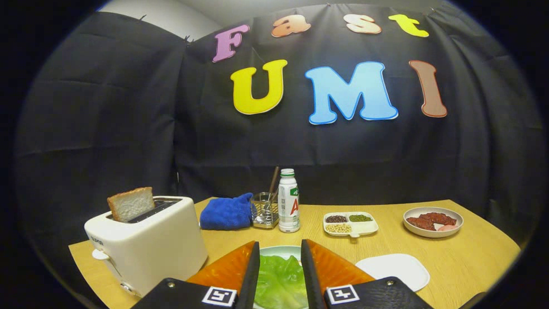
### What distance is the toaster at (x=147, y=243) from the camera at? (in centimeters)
16.4

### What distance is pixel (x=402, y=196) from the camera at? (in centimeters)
59.0

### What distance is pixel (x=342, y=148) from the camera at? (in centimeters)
68.3

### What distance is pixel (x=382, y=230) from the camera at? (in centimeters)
40.2

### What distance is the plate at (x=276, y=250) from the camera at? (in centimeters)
35.1

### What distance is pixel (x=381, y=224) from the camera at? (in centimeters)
43.9

